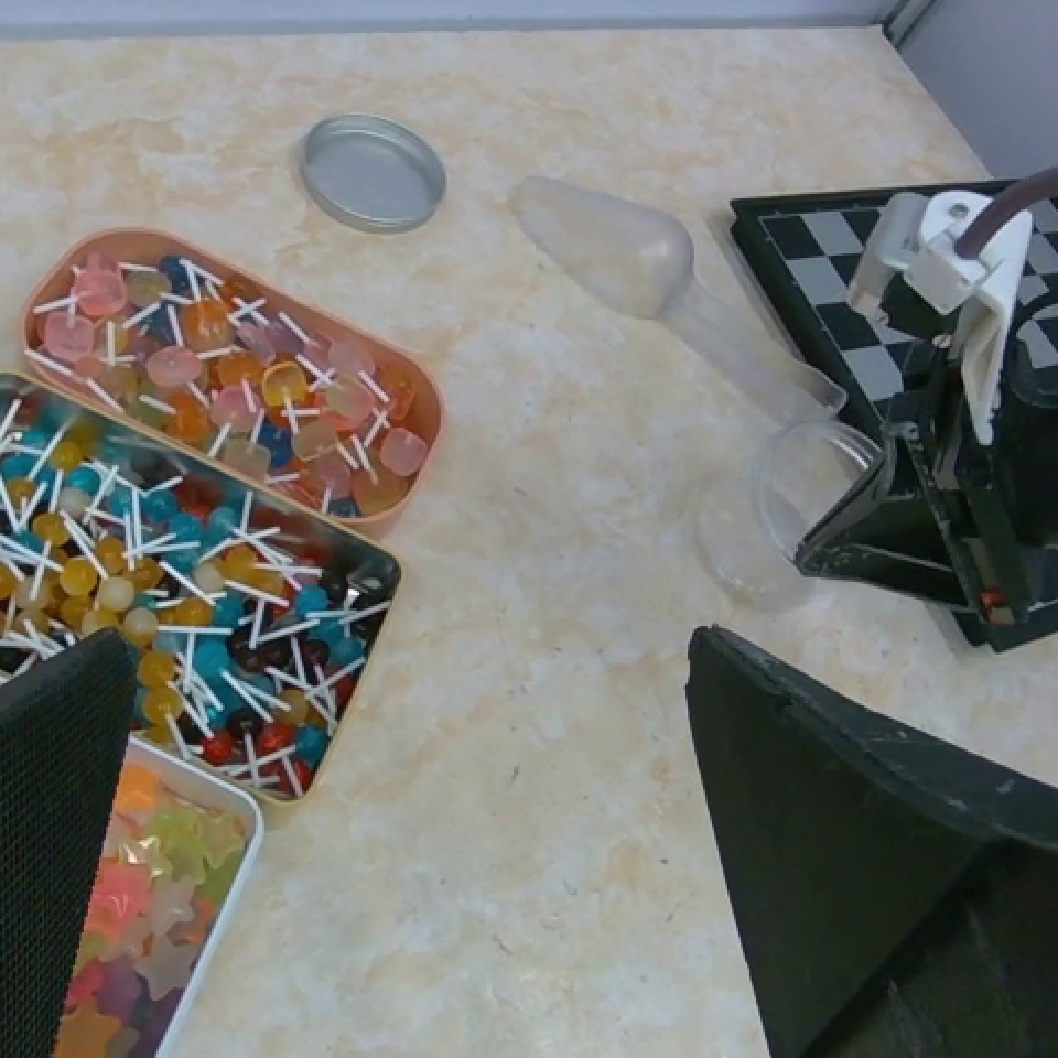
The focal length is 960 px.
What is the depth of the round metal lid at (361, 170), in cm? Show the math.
Real size: about 8.6 cm
Endpoints: (301, 151), (441, 197)
Size in the image = sqrt((441 - 301)^2 + (197 - 151)^2) = 147 px
Distance from the camera = focal length * real size / size in the image = 960 * 8.6 / 147 = 56.2 cm
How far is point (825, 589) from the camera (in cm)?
51.4
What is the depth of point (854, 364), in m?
0.573
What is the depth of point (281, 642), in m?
0.399
